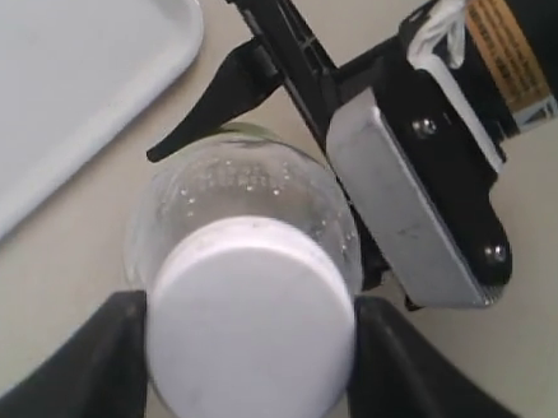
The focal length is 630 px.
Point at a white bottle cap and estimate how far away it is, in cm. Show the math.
Location: (252, 320)
Edge pixels: (147, 331), (354, 331)
Apparent span = 354 - 147 = 207 px
Real span ~ 3.4 cm
Depth = focal length * real span / apparent span = 630 * 3.4 / 207 = 10.3 cm
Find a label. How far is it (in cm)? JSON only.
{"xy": [501, 42], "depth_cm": 21.5}
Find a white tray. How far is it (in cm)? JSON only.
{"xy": [14, 24], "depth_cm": 34.0}
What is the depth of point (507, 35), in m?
0.21
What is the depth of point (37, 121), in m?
0.34
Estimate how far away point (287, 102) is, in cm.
34.6
